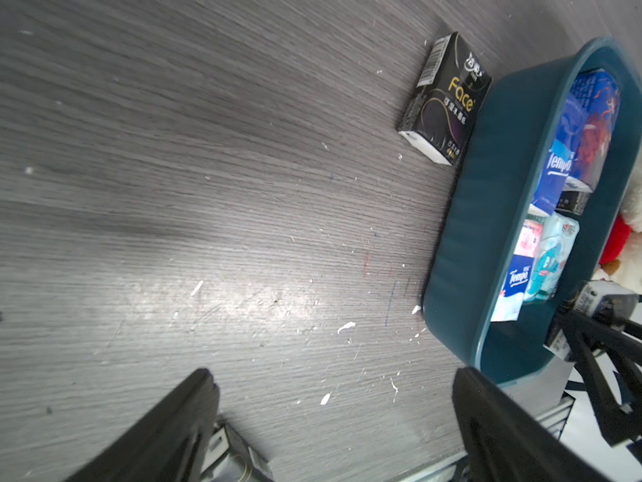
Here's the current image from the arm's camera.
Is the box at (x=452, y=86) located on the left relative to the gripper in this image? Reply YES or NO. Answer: NO
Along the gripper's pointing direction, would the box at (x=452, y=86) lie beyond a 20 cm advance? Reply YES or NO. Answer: NO
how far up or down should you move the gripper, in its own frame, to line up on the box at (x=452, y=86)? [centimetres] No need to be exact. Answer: The gripper's vertical error to the box at (x=452, y=86), expressed in its own frame, is 9 cm up.
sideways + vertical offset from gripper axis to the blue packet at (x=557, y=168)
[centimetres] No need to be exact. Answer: Move the gripper 16 cm to the right and 4 cm up.
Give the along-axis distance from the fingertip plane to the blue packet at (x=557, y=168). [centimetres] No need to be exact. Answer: About 12 cm along the axis.
